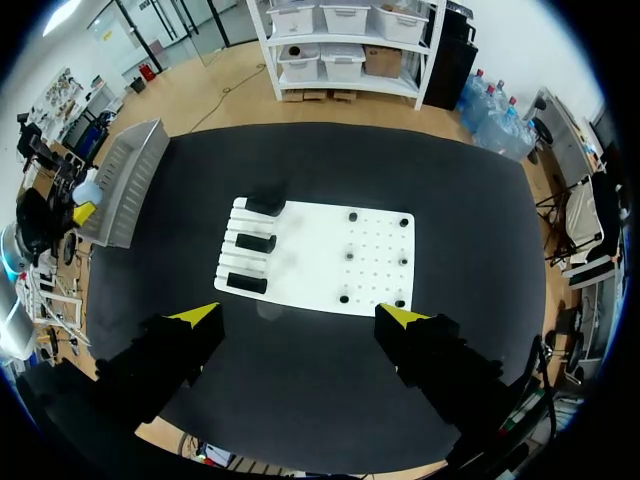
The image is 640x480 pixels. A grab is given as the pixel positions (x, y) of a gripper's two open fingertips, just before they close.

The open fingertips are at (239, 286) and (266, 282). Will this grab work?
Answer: No

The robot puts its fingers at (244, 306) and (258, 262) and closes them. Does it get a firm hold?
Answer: Yes

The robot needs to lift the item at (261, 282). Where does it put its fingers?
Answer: [[250, 298], [255, 270]]

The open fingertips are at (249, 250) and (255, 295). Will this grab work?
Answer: No

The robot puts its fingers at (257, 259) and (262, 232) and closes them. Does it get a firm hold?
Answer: Yes

